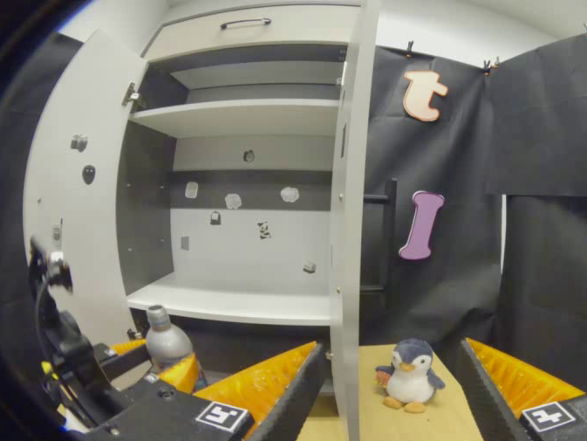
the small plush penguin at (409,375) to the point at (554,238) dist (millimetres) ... 679
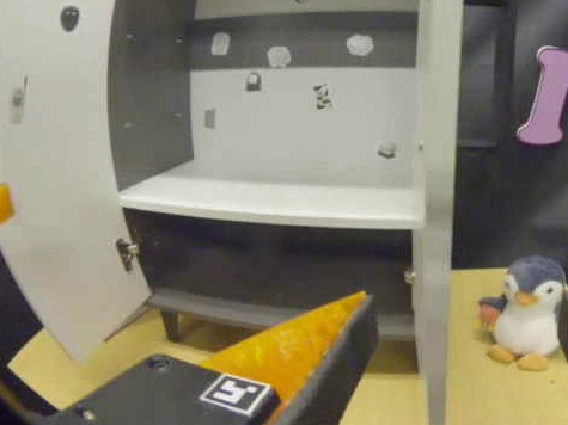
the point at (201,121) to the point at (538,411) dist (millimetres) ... 864
